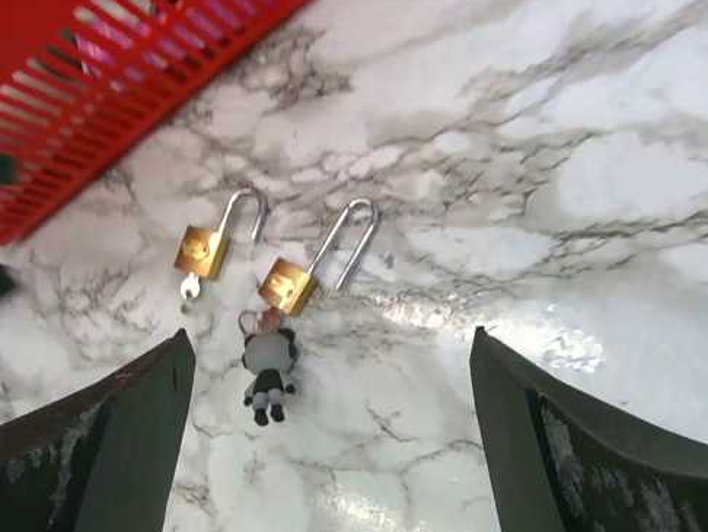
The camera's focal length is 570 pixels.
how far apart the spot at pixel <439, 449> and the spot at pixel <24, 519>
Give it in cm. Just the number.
22.0
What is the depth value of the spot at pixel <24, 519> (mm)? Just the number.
73
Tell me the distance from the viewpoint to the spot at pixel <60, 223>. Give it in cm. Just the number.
49.5
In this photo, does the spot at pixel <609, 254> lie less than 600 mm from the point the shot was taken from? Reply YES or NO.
YES
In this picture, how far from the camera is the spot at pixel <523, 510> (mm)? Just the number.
106
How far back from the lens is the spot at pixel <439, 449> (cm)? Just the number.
27.0
